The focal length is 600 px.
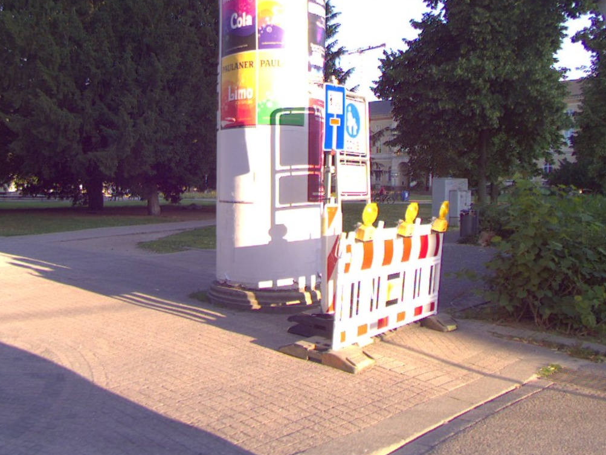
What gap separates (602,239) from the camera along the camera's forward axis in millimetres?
7626

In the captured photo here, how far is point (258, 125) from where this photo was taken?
23.1 feet

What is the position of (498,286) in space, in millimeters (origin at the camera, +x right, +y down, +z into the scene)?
(2285, 664, 7835)

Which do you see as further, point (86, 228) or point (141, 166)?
point (141, 166)

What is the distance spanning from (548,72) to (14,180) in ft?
93.8

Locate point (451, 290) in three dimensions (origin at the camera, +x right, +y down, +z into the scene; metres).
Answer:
(2.00, 0.83, 8.97)

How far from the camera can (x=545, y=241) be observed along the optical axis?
7452mm

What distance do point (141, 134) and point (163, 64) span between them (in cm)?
251

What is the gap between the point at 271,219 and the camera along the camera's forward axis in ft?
23.3

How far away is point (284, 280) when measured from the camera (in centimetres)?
716

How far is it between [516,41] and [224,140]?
2334 cm

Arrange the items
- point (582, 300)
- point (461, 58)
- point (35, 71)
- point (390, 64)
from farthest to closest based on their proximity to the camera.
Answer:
point (390, 64), point (461, 58), point (35, 71), point (582, 300)

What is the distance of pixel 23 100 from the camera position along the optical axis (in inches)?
775

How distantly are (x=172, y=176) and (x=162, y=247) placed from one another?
1148cm

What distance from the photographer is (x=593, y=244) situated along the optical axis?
7.62 meters

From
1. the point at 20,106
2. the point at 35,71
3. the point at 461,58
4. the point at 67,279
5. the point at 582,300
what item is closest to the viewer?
the point at 582,300

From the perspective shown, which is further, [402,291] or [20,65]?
[20,65]

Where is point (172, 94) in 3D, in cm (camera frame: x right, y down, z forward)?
(-466, -456, 2085)

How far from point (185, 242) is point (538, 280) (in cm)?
790

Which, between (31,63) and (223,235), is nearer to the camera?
(223,235)

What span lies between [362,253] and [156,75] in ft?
52.3

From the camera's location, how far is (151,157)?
761 inches

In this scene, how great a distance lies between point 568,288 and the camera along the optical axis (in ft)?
24.5
